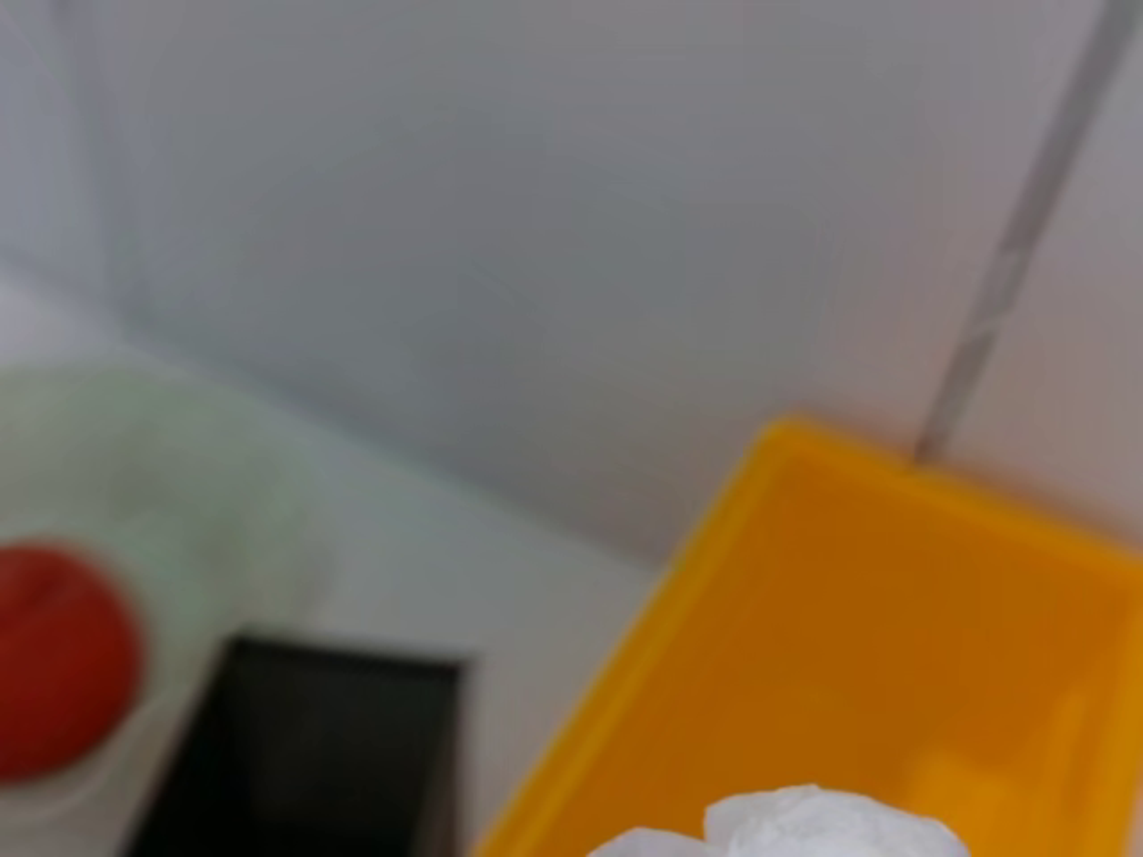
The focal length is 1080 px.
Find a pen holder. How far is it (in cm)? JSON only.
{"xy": [302, 731], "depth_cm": 33.1}
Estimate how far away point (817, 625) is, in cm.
43.9
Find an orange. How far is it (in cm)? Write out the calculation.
Location: (63, 663)
Opposite edges: (73, 556), (73, 763)
Apparent size = 763 - 556 = 207 px
Actual size ≈ 7.2 cm
Distance = focal length × actual size / apparent size = 1080 × 7.2 / 207 = 37.6 cm
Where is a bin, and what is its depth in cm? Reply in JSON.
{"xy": [893, 663], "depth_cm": 43.3}
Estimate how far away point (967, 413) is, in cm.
38.9
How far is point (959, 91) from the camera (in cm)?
32.4
